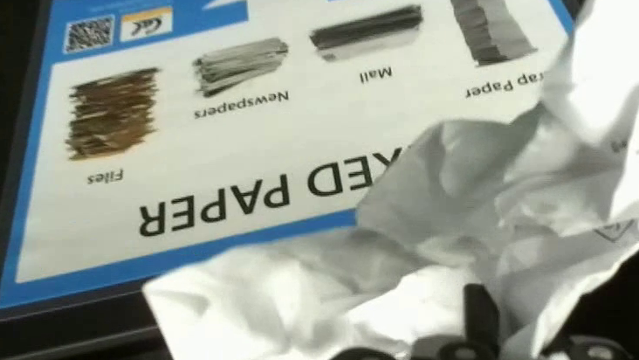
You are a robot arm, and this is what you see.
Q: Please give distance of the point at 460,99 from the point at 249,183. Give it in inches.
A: ~4.2 inches
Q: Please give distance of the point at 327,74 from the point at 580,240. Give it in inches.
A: ~8.2 inches
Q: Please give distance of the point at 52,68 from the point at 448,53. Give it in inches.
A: ~8.6 inches
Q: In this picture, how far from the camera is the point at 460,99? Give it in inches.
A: ~11.9 inches
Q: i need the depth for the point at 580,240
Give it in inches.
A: ~5.6 inches
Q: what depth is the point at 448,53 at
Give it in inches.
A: ~12.7 inches
